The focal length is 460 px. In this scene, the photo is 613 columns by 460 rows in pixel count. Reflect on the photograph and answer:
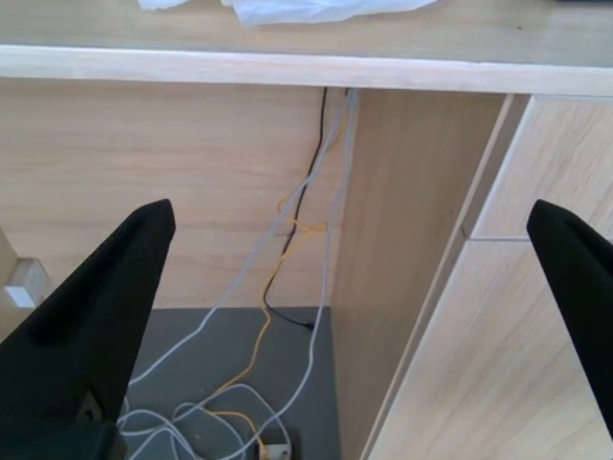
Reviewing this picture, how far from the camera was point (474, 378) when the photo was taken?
1.858ft

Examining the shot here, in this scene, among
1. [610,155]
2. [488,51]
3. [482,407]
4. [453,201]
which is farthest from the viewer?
[482,407]

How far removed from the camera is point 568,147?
1.019 feet

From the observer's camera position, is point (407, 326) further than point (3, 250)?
No

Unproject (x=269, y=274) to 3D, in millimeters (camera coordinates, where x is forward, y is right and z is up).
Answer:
(1140, -91, -113)

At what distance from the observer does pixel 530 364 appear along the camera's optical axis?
0.546 metres

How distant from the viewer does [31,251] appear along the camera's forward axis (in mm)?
1067

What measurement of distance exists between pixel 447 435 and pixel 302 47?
638mm

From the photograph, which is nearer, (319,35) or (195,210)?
(319,35)

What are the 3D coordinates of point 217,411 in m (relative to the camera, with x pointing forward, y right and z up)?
(1.056, -0.205, -0.420)

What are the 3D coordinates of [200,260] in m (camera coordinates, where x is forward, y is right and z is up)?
(1.103, -0.253, -0.075)

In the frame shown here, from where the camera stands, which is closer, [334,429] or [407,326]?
[407,326]

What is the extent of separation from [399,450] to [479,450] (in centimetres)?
14.1

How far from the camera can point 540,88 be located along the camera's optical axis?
0.270 metres

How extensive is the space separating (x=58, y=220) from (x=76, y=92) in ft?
1.101

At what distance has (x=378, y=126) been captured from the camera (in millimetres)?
650

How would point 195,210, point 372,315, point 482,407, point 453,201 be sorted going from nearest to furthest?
point 453,201
point 482,407
point 372,315
point 195,210

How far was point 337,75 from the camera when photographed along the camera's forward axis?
0.859 feet

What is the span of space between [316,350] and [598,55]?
990mm

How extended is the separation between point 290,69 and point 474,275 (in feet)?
0.878

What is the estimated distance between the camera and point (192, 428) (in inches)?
40.73

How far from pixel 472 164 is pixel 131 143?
0.685m

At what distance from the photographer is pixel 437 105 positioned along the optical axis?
0.428 m
